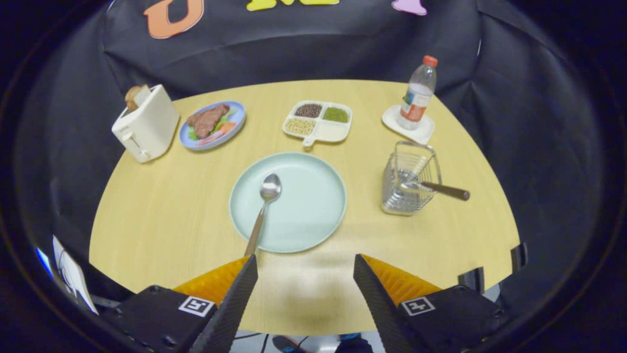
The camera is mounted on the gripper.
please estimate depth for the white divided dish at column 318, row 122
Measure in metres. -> Depth: 0.471 m.
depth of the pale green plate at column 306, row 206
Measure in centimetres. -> Close to 33.9 cm.
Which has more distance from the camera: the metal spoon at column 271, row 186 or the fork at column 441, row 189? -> The metal spoon is the more distant one.
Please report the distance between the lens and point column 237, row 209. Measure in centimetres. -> 32.5 cm, roughly.
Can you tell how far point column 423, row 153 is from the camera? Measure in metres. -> 0.314 m.
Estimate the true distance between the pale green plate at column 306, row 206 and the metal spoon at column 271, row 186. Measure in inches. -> Roughly 3.1 in.
